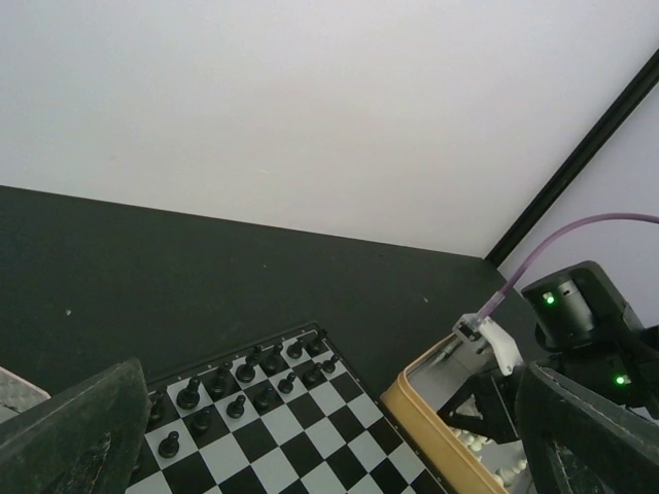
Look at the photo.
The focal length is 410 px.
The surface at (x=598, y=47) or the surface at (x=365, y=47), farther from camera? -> surface at (x=598, y=47)
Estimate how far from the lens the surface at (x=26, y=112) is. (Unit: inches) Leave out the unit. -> 18.3
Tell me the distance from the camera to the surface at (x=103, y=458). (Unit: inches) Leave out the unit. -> 3.2
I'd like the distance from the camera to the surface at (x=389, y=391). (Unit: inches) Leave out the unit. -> 17.8
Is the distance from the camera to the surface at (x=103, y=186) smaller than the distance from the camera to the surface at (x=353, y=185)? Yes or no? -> Yes.
